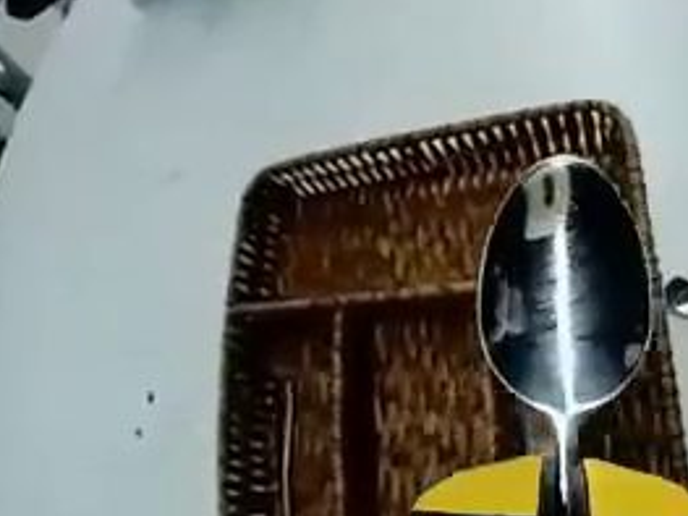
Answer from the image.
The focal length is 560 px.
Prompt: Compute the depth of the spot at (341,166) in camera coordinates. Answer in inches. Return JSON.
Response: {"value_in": 14.0}

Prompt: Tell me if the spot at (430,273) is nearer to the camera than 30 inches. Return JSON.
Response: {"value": true}

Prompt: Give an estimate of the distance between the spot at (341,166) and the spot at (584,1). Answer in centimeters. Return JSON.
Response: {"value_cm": 21.9}

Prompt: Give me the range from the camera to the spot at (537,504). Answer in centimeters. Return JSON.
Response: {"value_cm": 8.8}

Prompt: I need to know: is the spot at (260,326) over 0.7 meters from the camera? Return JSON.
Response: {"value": false}

